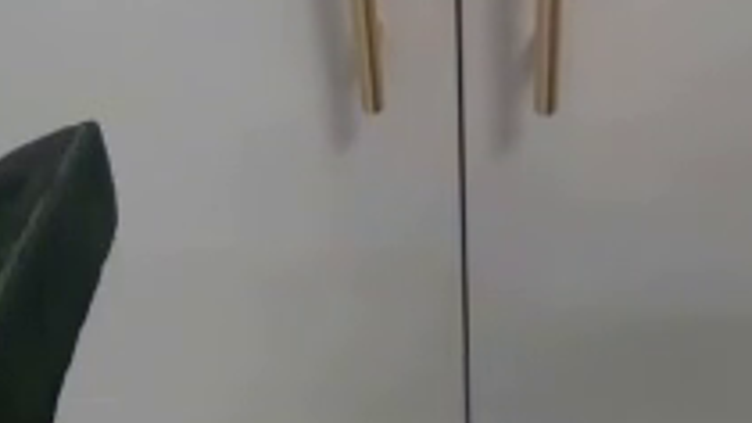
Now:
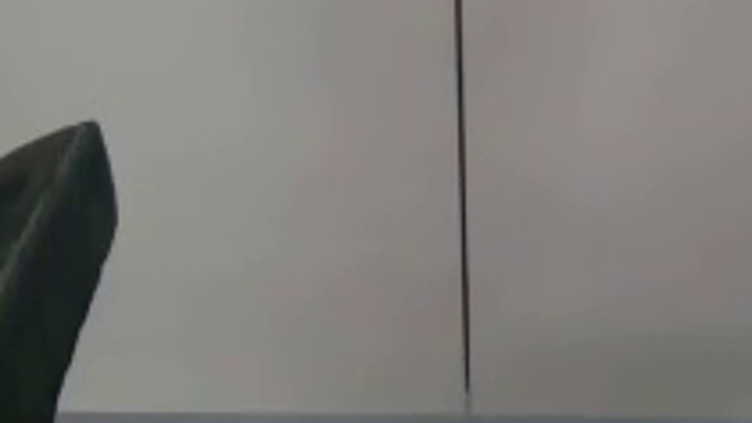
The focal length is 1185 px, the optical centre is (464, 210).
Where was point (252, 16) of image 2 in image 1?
[293, 272]
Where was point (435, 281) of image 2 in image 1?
out of view
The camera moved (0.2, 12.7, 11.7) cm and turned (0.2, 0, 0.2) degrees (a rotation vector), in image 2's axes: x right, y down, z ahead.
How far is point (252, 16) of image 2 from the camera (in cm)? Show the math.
Match in image 1: (293, 272)
Lens distortion: small
Without the rotation = (293, 272) rotated by (-0.2, 0, -0.2) degrees = (293, 277)
Disparity in y = 277 - 16 = 261 px
Pixels from centre = 277 - 210 = 67 px
Depth = (focal length * move down - pixels from centre * move ahead) / disparity = (1185 * 12.7 - 67 * 11.7) / 261 = (15049.5 - 783.9) / 261 = 14265.6 / 261 = 54.7 cm
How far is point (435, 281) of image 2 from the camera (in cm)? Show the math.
Match in image 1: out of view, so can't triangulate
Depth by eye ~ 68.5 cm
